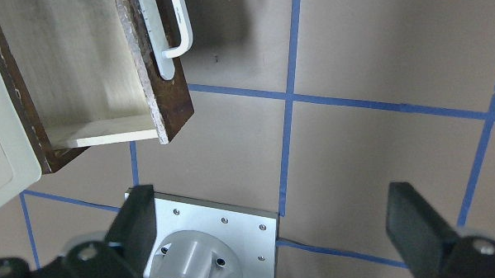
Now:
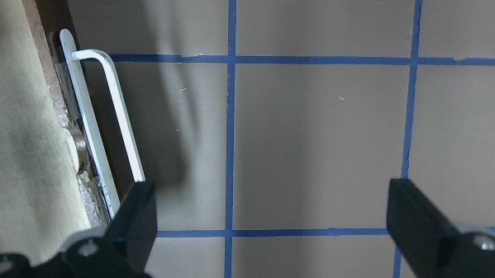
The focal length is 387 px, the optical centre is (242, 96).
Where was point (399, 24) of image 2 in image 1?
out of view
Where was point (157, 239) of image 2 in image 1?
[218, 95]
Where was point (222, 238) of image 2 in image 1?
[283, 101]
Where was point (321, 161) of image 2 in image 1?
[401, 26]
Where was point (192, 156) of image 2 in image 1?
[255, 11]
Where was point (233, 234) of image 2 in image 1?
[294, 98]
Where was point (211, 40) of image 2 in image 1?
out of view
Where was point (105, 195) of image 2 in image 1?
[145, 19]
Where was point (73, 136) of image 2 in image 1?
out of view
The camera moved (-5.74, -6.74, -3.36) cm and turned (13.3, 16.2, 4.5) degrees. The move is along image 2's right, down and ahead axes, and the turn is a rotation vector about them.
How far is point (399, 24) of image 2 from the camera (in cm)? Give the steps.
Same point in image 1: out of view, so can't triangulate
Estimated depth ≈ 49.4 cm
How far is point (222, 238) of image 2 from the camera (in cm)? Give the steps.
Same point in image 1: (283, 101)
Lens distortion: small
With the camera's turn undone = (283, 101) rotated by (-13.3, -16.2, -4.5) degrees = (176, 195)
Shift in x = 176 − 222 = -46 px
Pixels from centre = 176 − 242 = -66 px
Depth = (focal length × move right − pixels from centre × move ahead) / shift = (387 × (-5.74) − (-66) × (-3.36)) / (-46) = (-2221.38 − 221.76) / (-46) = -2443.14 / (-46) = 53.1 cm
